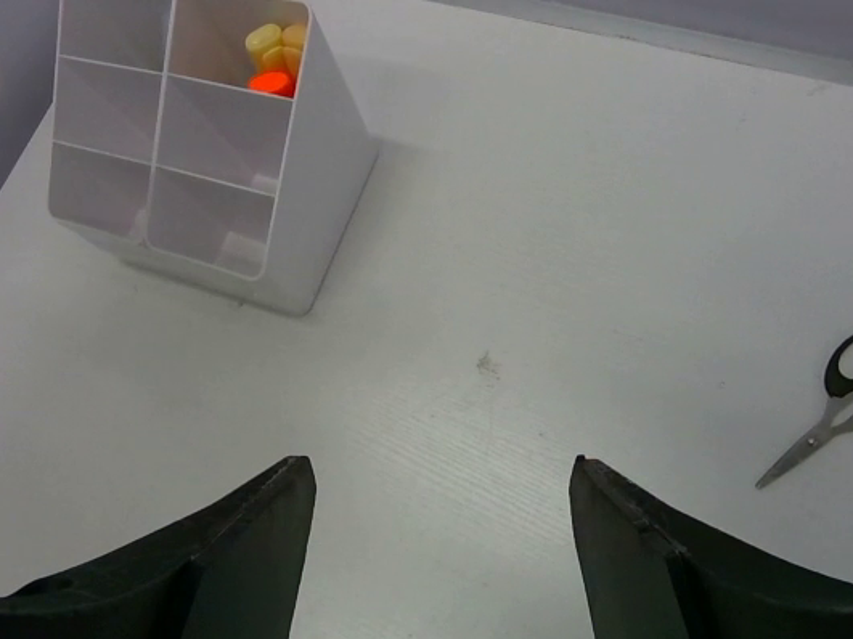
Measured along the approach axis, the fingertips are short of the organizer tray at 323,193 by 28.6cm.
To line the gripper up with the organizer tray at 323,193, it needs to move 7.8cm to the left.
